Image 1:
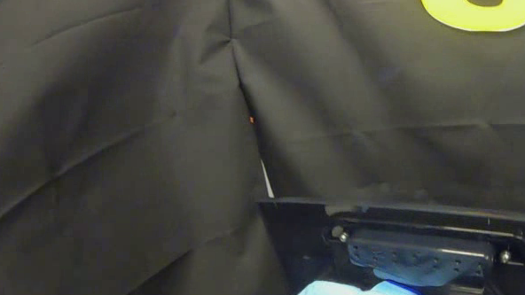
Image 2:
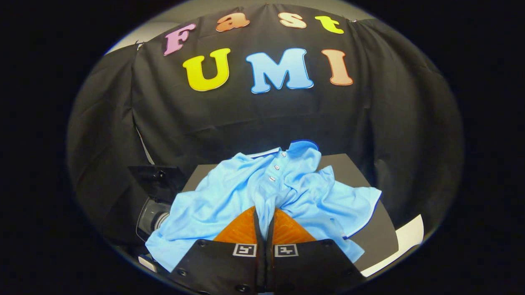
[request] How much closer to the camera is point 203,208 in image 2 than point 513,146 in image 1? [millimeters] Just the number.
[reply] 317
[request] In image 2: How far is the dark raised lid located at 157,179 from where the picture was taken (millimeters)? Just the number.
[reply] 369
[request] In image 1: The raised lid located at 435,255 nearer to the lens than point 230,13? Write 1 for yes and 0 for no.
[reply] 1
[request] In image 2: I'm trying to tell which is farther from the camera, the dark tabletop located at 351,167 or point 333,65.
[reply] point 333,65
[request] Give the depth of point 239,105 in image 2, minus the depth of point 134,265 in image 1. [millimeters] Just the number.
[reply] 174
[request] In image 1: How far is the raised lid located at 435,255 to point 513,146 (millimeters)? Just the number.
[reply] 539
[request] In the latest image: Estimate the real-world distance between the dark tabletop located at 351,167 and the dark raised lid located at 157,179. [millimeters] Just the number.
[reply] 588
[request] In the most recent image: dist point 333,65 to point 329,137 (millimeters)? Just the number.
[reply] 530
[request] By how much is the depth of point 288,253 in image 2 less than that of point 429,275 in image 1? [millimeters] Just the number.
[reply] 139
